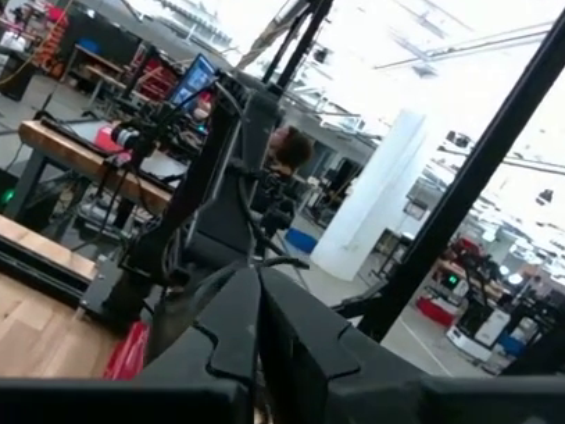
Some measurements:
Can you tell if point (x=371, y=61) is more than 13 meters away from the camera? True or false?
False.

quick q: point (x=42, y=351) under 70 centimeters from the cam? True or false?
True.

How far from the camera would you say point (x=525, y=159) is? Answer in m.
5.248

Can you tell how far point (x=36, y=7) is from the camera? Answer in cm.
454.5

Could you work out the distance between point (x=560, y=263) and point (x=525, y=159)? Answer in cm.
117.9

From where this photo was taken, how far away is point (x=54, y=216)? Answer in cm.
231.7

